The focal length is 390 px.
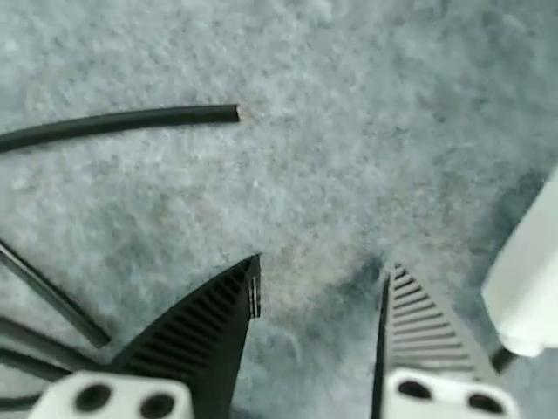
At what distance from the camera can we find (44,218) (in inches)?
4.67

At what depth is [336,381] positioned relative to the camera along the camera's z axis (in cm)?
13.8

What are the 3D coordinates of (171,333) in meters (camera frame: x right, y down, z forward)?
(-0.025, 0.029, 0.092)

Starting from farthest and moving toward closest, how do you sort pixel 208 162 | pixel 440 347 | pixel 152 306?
pixel 152 306 → pixel 208 162 → pixel 440 347

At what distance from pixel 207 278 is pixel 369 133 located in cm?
6.5

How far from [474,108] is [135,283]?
4.33 inches

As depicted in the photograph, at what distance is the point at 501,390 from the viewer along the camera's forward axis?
0.07 m

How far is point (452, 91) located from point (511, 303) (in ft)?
0.19

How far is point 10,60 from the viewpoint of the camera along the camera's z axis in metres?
0.10

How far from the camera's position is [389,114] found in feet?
0.33

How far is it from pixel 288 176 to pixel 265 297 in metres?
0.04

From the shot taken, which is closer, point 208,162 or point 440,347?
point 440,347

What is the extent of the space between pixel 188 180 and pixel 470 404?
84 millimetres

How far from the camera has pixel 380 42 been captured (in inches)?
3.72

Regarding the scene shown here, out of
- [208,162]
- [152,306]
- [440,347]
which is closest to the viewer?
[440,347]

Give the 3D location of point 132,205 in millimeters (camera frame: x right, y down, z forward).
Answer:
(-43, -2, 115)

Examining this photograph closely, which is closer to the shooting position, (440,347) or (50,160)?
(440,347)

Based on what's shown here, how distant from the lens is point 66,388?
0.07 metres

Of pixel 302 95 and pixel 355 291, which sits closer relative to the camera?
pixel 302 95

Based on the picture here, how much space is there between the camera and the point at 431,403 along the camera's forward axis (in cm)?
7.1

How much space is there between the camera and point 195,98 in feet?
0.34

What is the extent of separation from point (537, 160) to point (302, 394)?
0.11m

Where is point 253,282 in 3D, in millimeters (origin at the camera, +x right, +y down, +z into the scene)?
(-8, 22, 118)
